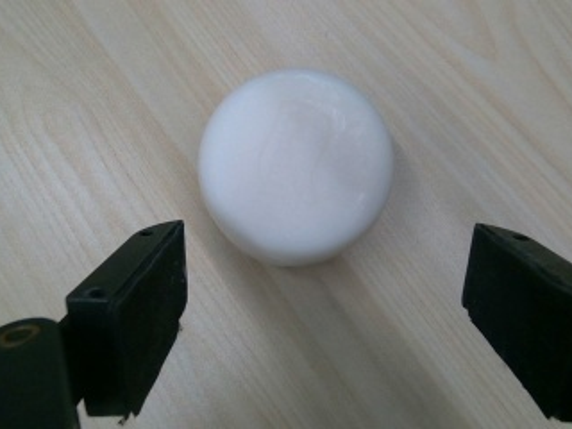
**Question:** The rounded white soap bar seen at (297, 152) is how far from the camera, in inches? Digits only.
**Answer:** 5

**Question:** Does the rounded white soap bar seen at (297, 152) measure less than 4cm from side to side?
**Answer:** no

